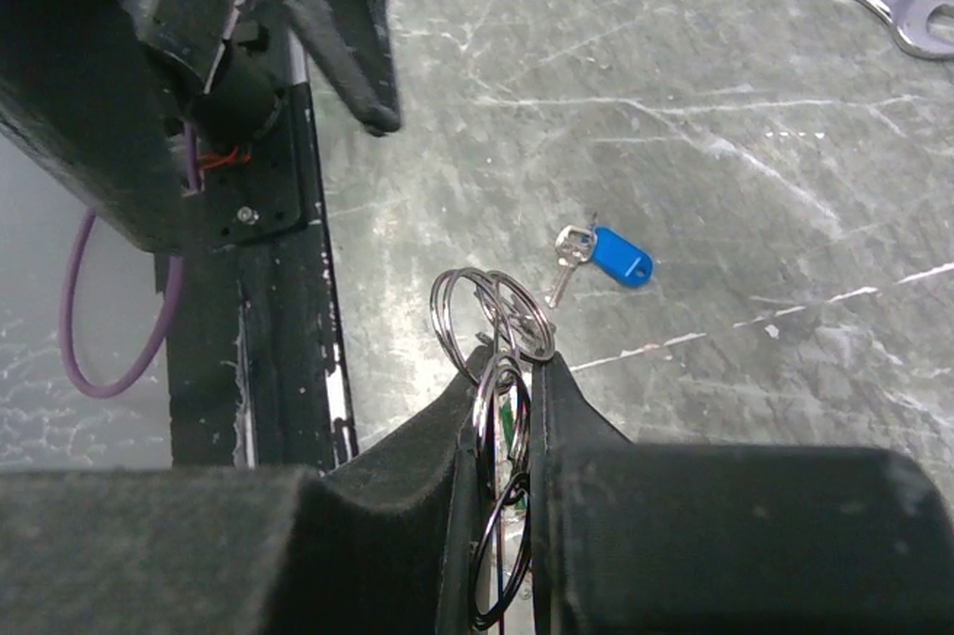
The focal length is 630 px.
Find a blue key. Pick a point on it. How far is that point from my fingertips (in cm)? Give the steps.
Where the fingertips would meet: at (521, 362), depth ≈ 14.9 cm
Blue key: at (618, 257), depth ≈ 38.2 cm
Forward = object depth - fingertip depth = 38.2 - 14.9 = 23.3 cm
Right of the fingertips ≈ 4.9 cm
Down from the fingertips ≈ -3.4 cm
Straight-line distance = sqrt(forward^2 + right^2 + down^2) = sqrt(23.3^2 + 4.9^2 + (-3.4)^2) = 24.1 cm
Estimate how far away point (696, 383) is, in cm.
35.9
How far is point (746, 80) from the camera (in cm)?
40.8
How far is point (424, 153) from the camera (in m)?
0.432
